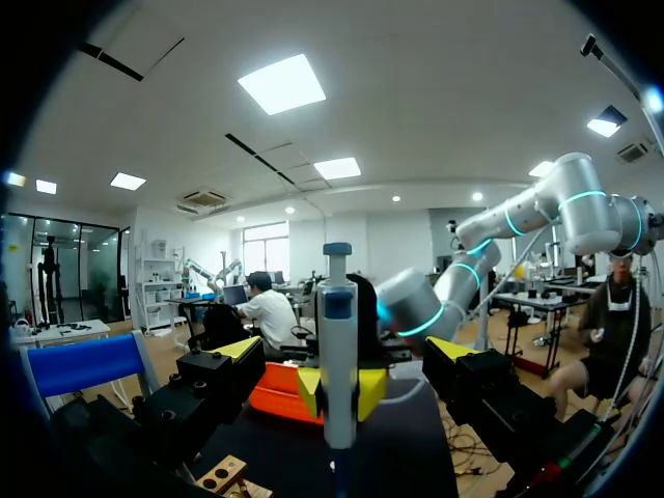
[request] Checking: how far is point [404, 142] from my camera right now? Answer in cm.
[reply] 240.8 centimetres.
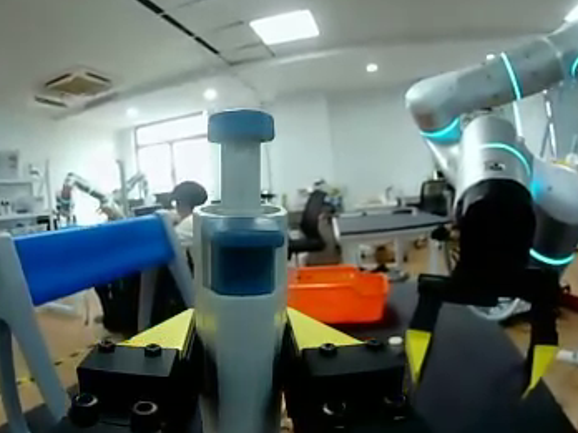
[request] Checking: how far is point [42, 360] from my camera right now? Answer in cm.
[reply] 22.5 centimetres.
